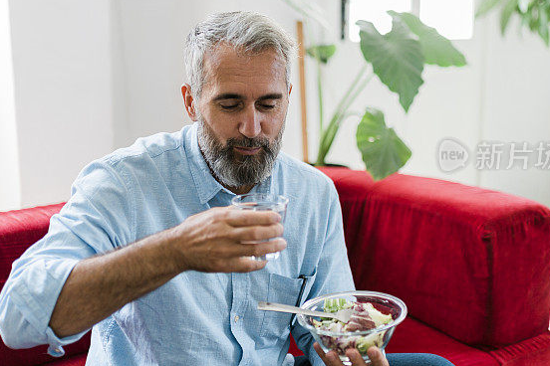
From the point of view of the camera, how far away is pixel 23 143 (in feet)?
7.97

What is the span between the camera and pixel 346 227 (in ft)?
6.24

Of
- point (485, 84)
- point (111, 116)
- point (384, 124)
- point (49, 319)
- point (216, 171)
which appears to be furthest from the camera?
point (485, 84)

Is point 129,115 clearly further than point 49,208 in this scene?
Yes

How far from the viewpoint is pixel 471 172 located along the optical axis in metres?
3.80

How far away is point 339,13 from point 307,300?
6.84ft

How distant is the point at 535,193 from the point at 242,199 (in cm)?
345

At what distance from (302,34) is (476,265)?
4.95 ft

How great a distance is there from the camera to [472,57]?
3.68 m

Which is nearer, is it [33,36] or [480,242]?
[480,242]

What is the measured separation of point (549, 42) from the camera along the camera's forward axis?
3.70 m

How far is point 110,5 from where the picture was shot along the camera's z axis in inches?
103

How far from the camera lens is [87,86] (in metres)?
2.55

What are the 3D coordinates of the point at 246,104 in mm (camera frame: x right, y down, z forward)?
(-47, -130, 1143)

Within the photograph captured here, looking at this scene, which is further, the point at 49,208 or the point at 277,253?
the point at 49,208

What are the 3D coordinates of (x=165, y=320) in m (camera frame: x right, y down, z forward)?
(-0.18, 0.23, 1.14)

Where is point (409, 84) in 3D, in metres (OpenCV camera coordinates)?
(0.41, -0.30, 2.11)

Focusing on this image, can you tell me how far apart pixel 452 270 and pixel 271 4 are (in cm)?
151

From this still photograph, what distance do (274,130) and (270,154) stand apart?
4 cm

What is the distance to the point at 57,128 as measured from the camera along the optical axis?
2.50 metres

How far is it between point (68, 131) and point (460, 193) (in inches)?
58.1

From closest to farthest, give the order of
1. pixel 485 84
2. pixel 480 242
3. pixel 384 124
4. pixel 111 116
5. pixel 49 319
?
1. pixel 49 319
2. pixel 480 242
3. pixel 384 124
4. pixel 111 116
5. pixel 485 84

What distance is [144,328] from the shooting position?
1.15 metres
